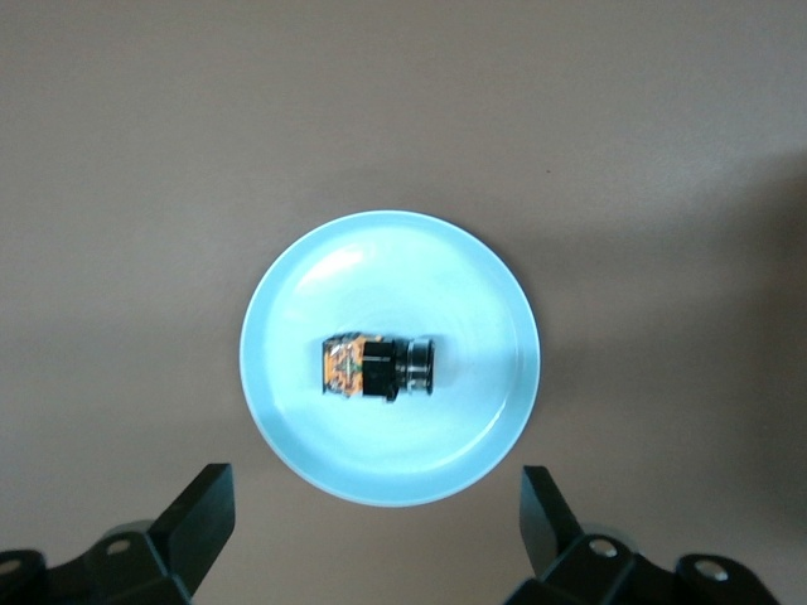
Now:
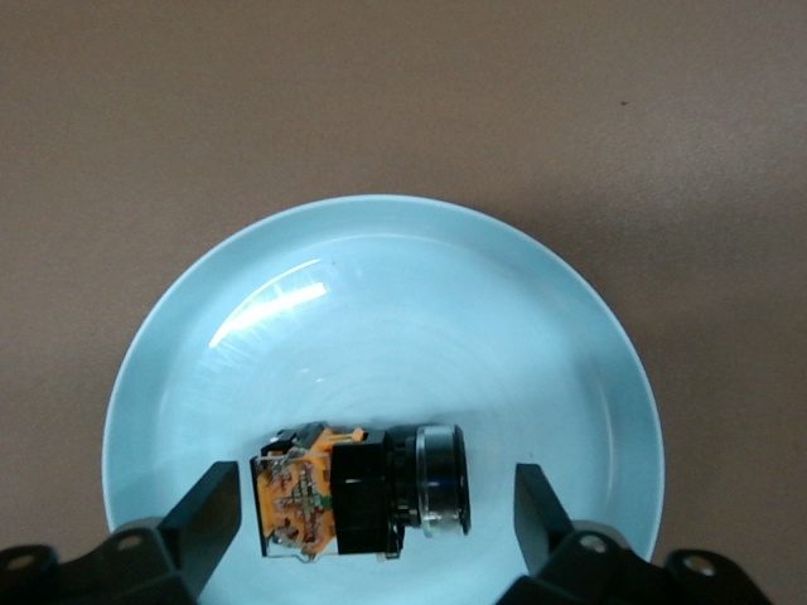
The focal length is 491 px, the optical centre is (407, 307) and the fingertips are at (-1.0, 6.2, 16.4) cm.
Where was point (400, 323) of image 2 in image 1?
[407, 281]
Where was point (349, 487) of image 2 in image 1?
[371, 362]
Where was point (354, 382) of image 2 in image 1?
[379, 311]
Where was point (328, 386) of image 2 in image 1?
[364, 311]
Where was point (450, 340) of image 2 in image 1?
[434, 294]
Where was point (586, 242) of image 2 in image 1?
[518, 248]
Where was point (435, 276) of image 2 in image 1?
[430, 258]
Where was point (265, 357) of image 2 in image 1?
[331, 292]
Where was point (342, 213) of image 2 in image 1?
[382, 218]
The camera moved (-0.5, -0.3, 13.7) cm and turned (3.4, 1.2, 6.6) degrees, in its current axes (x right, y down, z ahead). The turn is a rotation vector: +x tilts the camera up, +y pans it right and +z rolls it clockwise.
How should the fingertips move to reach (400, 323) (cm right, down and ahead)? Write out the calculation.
In image 1: (407, 281)
Lens distortion: small
Without the rotation = (407, 281) rotated by (-3.4, -1.2, -6.6) degrees = (395, 311)
Shift in y = 311 - 323 = -12 px
Pixels from centre = 311 - 307 = 4 px
Depth = (focal length · move down - pixels from centre · move ahead) / shift = (491 · (-0.3) - 4 · 13.7) / (-12) = (-147.3 - 54.8) / (-12) = -202.1 / (-12) = 16.8 cm
Right of the camera = (x - centre x) · depth / focal length = (400 - 407) · 16.8 / 491 = -0.2 cm
Down from the camera = (y - centre y) · depth / focal length = (323 - 307) · 16.8 / 491 = 0.5 cm
Offset = (right, down, depth) - fingertips = (-0.2, 0.5, 16.8) - (-1.0, 6.2, 16.4) = (0.8, -5.7, 0.4) cm
Between the fingers? no
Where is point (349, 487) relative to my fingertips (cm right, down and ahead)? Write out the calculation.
In image 1: (371, 362)
Lens distortion: small
Without the rotation = (371, 362) rotated by (-3.4, -1.2, -6.6) degrees = (369, 396)
Shift in y = 396 - 487 = -91 px
Pixels from centre = 396 - 307 = 89 px
Depth = (focal length · move down - pixels from centre · move ahead) / shift = (491 · (-0.3) - 89 · 13.7) / (-91) = (-147.3 - 1219.3) / (-91) = -1366.6 / (-91) = 15.0 cm
Right of the camera = (x - centre x) · depth / focal length = (349 - 407) · 15.0 / 491 = -1.8 cm
Down from the camera = (y - centre y) · depth / focal length = (487 - 307) · 15.0 / 491 = 5.5 cm
Offset = (right, down, depth) - fingertips = (-1.8, 5.5, 15.0) - (-1.0, 6.2, 16.4) = (-0.8, -0.7, -1.4) cm
Between the fingers? yes
